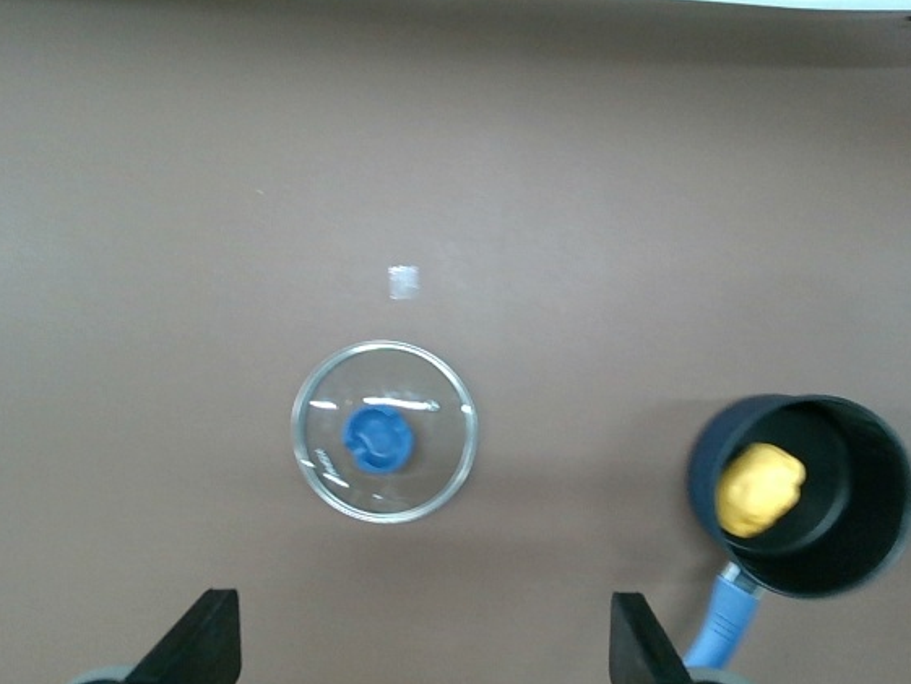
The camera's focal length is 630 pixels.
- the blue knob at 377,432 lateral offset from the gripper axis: Left by 6.8 cm
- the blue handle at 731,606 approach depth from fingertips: 33.8 cm
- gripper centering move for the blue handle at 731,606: Right by 22.7 cm / down by 16.6 cm
